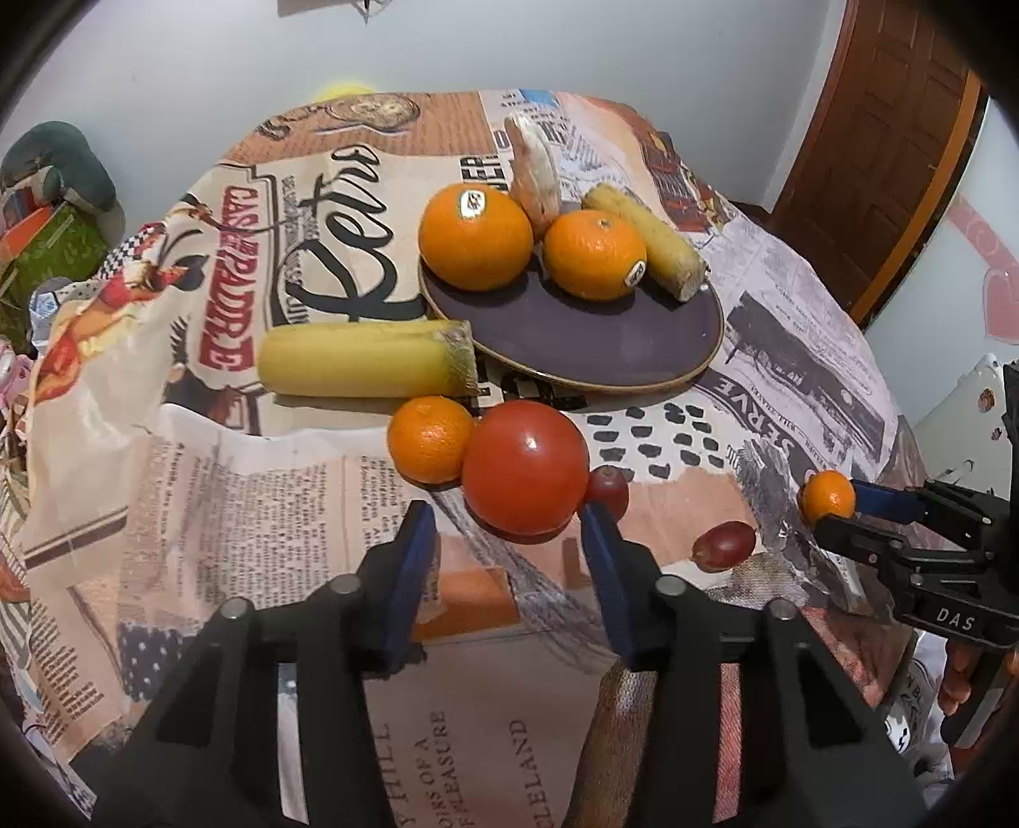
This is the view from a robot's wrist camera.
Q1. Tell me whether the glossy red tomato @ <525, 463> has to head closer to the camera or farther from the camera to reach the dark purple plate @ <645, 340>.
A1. farther

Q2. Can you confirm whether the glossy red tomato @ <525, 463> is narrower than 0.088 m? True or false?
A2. True.

